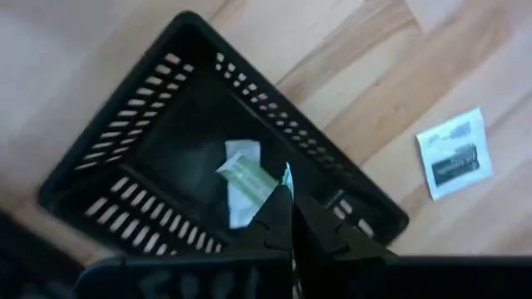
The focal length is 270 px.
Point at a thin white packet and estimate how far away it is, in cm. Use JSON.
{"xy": [453, 144], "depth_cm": 19.8}
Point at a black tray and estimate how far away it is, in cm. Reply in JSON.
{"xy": [134, 186], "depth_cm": 16.3}
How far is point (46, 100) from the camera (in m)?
0.157
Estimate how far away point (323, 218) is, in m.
0.078
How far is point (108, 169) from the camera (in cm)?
15.4
